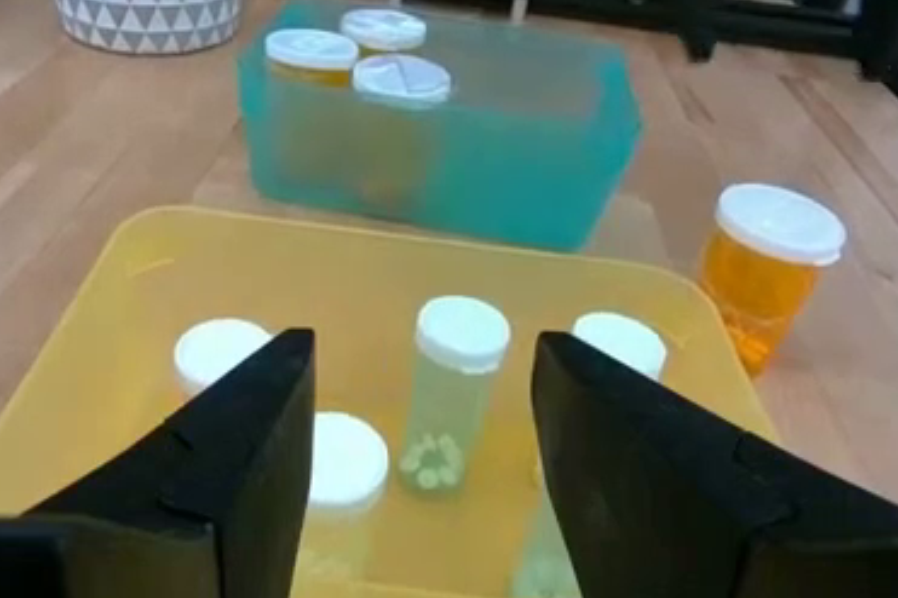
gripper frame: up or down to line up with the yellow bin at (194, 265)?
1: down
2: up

1

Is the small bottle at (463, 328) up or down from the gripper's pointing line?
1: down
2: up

1

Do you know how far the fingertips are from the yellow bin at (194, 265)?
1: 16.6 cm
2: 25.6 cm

1

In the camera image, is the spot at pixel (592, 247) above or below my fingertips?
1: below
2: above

2

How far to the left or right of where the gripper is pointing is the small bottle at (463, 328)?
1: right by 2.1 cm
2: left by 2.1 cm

1

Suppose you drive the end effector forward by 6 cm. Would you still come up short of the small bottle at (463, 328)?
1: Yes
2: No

1

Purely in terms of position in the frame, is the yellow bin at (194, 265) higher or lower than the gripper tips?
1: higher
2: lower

1

